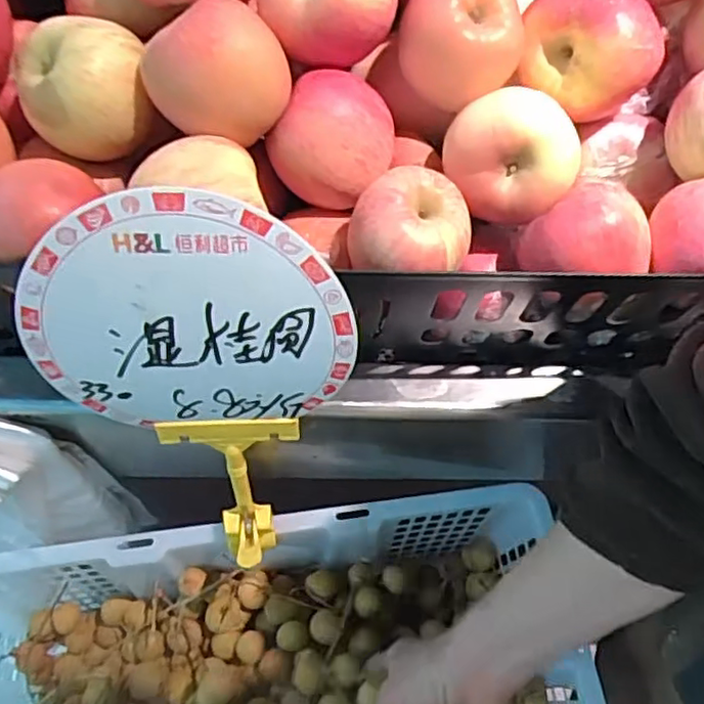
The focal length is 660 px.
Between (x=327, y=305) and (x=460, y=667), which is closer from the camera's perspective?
(x=327, y=305)

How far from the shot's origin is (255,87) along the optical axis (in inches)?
13.36

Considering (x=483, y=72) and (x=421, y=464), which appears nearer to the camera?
(x=483, y=72)

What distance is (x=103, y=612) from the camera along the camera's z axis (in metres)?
0.585

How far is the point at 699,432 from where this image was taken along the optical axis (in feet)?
0.970

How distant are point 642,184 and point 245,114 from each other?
24.6 centimetres

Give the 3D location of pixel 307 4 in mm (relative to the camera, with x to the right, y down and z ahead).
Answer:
(-23, -179, 341)

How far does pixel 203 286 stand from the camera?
12.51 inches

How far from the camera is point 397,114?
0.415 metres

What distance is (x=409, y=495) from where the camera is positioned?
52.4cm

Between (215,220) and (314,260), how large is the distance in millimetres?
49

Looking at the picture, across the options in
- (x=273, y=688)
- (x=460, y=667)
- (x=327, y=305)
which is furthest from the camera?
(x=273, y=688)

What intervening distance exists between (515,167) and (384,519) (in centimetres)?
29.0

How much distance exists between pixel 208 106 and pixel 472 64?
14.2 centimetres

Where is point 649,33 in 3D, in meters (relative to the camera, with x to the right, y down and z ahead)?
(0.159, -0.170, 0.352)

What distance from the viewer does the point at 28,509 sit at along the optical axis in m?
0.464

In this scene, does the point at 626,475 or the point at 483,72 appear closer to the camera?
the point at 626,475

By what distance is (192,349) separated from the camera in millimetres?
345

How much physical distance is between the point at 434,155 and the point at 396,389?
0.485 feet

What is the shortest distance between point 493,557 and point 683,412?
0.335m

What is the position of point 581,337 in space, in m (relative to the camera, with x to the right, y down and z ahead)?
(0.145, -0.009, 0.413)

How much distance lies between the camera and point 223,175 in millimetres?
320

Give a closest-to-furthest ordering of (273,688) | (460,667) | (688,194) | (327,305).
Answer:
1. (327,305)
2. (688,194)
3. (460,667)
4. (273,688)
